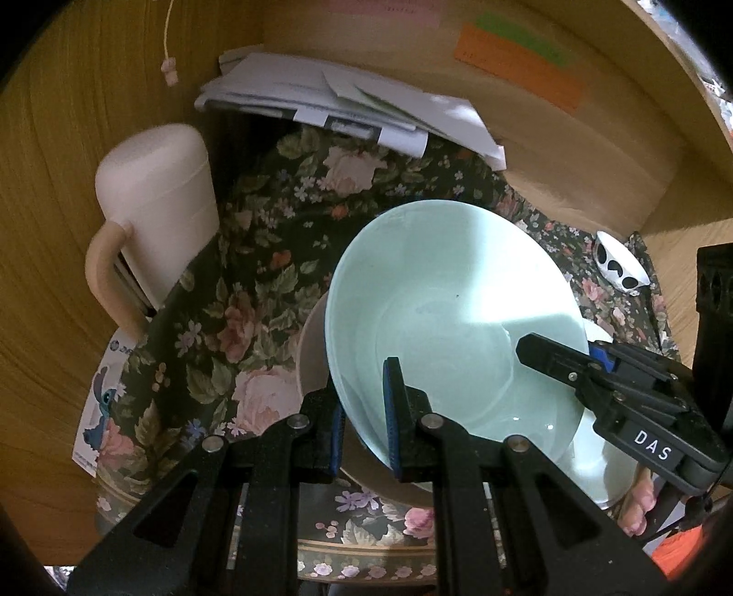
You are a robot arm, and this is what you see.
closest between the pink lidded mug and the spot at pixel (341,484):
pink lidded mug
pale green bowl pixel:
(440,298)
